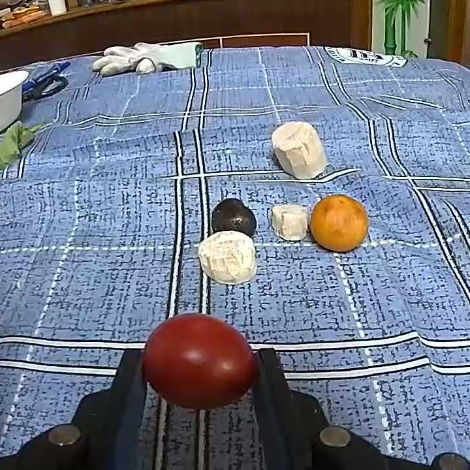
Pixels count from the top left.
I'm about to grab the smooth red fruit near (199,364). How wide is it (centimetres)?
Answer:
3.1 cm
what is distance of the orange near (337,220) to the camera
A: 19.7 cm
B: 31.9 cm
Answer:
A
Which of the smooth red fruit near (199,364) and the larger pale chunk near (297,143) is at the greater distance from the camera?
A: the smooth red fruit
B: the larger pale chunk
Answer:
B
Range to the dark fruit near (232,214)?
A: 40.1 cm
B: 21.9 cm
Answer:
B
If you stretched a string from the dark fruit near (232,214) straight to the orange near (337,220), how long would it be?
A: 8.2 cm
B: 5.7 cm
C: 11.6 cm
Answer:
B
